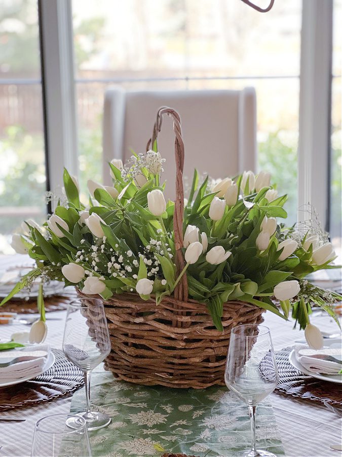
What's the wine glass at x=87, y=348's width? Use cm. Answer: I'd estimate 8.1 cm.
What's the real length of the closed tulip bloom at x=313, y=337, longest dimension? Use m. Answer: Roughly 0.053 m.
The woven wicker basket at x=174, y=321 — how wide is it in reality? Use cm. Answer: Probably around 34.1 cm.
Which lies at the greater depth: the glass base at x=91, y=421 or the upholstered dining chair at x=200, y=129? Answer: The upholstered dining chair sits farther back.
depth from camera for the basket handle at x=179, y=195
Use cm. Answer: 146.9 cm.
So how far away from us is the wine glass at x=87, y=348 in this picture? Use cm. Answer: Its depth is about 142.8 cm.
